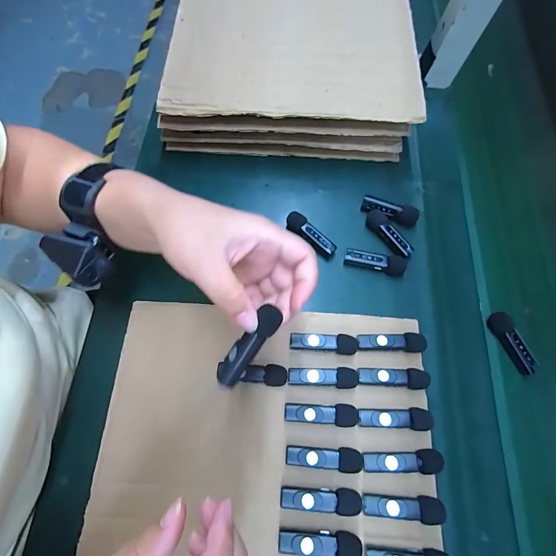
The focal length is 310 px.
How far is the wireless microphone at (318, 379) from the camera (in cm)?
29.6
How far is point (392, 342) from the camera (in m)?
0.30
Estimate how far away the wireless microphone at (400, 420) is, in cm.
28.4
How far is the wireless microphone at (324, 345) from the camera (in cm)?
30.9
